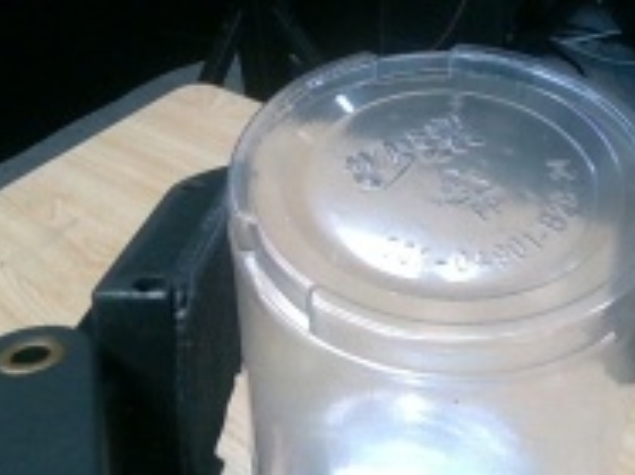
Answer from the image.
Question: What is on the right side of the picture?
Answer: An upside-down clear plastic container

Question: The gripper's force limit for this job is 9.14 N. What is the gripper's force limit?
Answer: 9.14 N

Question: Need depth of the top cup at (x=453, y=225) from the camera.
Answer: 80 mm

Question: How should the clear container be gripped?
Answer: Gently, so it isn't crushed

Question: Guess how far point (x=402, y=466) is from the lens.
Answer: 82 mm

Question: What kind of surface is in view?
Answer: A light wood-grain tabletop

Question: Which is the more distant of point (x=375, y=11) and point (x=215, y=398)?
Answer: point (x=375, y=11)

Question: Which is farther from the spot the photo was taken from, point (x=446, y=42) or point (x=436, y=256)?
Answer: point (x=446, y=42)

